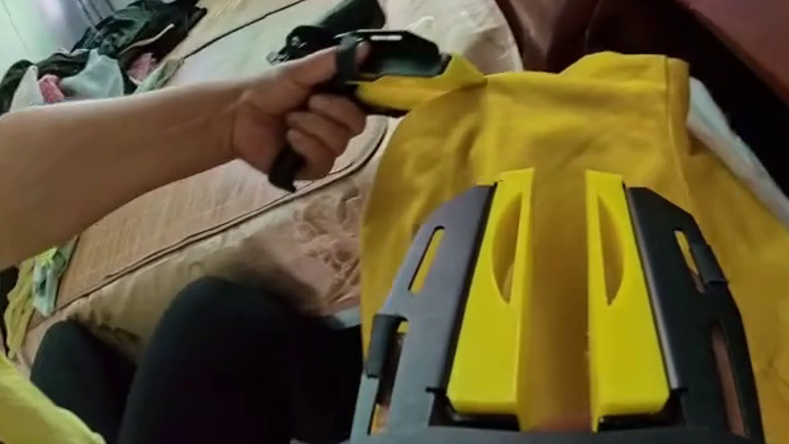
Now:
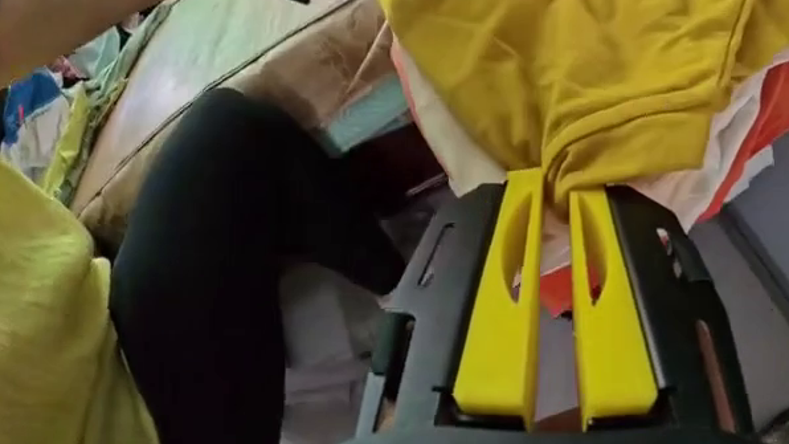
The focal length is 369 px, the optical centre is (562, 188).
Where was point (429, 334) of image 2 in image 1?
on the gripper
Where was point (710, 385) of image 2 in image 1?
on the gripper
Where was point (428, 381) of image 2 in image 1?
on the gripper
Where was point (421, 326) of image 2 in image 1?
on the gripper
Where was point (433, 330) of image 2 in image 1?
on the gripper
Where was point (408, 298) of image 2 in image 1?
on the gripper
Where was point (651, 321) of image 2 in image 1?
on the gripper
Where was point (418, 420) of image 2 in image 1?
on the gripper
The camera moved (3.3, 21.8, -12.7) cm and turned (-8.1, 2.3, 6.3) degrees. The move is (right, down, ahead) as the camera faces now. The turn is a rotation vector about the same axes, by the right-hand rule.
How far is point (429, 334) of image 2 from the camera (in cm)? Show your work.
Match in image 1: it moves with the camera, so can't triangulate
Estimated depth ~ 7.0 cm
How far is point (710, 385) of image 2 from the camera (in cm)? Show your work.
Match in image 1: it moves with the camera, so can't triangulate
Estimated depth ~ 6.1 cm
